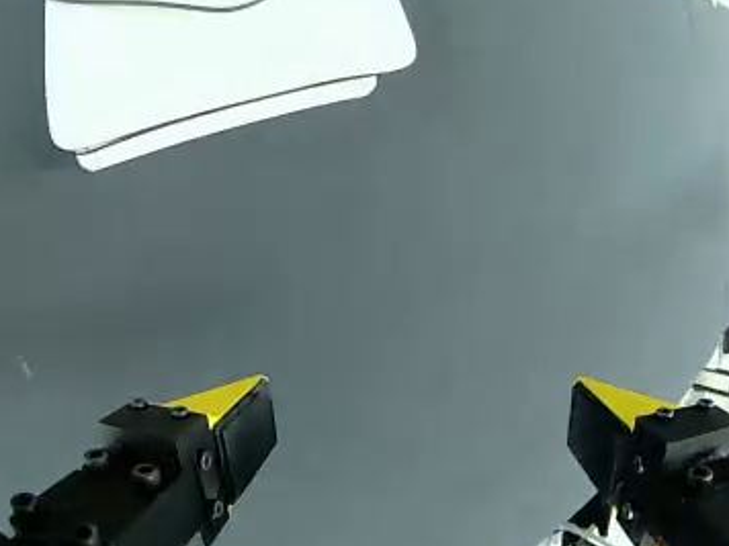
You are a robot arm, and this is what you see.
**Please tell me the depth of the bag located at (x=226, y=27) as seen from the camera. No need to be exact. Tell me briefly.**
It's roughly 18 centimeters from the lens.

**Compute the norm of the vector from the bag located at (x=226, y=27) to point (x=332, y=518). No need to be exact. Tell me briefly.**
They're about 35 centimeters apart.

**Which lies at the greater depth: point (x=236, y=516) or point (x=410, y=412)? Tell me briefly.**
Point (x=410, y=412), by depth.

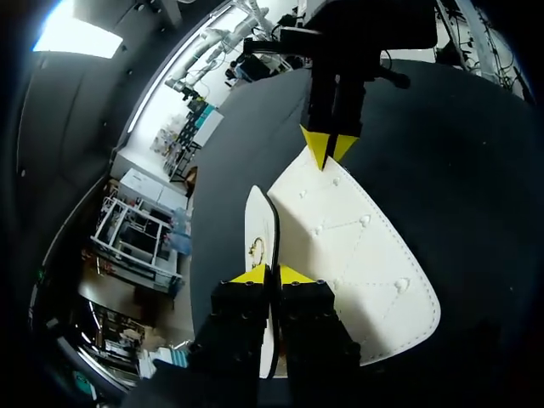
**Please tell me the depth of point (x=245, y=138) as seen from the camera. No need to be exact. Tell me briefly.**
It's roughly 58 centimeters from the lens.

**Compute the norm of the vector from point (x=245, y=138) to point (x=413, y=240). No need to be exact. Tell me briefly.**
They're about 56 centimeters apart.

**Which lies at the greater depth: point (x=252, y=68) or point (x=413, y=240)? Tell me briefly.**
Point (x=252, y=68), by depth.

